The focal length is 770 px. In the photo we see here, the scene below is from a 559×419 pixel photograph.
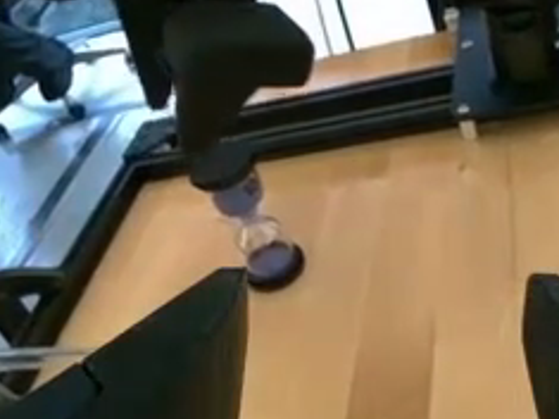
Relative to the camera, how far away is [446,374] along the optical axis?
433mm

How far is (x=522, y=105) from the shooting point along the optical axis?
575 millimetres

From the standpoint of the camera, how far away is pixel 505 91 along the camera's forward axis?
594mm

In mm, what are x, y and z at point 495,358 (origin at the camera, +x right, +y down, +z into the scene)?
(121, 83, 430)

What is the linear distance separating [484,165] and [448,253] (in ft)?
0.31

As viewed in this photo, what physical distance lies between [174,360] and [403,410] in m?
0.37

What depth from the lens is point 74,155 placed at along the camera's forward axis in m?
2.88

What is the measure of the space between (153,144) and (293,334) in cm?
30.6

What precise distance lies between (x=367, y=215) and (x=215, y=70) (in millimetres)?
271

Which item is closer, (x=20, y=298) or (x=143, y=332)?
(x=143, y=332)

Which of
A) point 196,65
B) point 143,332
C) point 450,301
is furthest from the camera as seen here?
point 450,301

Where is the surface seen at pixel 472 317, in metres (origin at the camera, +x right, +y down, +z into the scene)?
(0.115, 0.064, 0.459)

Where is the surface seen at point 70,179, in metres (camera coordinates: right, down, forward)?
(-0.735, -0.107, 2.751)

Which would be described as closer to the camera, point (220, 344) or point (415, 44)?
point (220, 344)

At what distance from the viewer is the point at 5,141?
126.50 inches

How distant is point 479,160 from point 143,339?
0.52 m

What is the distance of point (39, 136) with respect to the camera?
3.12 meters

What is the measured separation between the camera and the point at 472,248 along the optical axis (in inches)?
19.88

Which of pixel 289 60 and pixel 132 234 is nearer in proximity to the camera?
pixel 289 60

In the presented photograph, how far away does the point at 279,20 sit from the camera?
335mm

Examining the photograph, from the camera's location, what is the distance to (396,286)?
50.2 centimetres

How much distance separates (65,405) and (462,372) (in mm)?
389

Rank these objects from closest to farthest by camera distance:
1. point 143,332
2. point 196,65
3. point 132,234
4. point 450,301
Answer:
1. point 143,332
2. point 196,65
3. point 450,301
4. point 132,234
